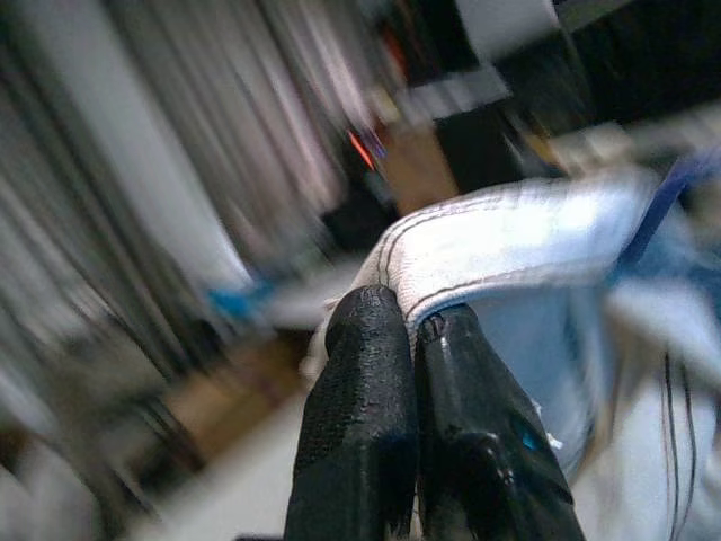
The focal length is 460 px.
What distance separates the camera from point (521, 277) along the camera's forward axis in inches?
3.86

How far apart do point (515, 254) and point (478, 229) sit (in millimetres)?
10

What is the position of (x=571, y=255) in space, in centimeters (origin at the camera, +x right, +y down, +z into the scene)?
(5.0, -0.4, 10.9)

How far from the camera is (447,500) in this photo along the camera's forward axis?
0.06 metres

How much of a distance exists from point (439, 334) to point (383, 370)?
0.01 metres

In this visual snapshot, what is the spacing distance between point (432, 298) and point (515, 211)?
4.6 cm

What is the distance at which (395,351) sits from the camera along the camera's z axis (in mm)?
71

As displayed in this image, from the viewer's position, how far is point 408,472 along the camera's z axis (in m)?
0.06

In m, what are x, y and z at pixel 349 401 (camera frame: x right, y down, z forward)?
(-0.002, 0.017, 0.062)

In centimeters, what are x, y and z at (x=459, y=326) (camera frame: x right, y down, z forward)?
(1.6, 0.9, 7.5)

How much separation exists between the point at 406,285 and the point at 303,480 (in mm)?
41

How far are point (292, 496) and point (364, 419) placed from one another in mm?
14

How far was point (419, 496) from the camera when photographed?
0.07 m

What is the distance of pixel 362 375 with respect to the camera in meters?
0.07

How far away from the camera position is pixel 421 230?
0.11 m

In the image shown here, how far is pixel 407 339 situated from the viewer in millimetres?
75

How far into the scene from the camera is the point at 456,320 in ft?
0.25
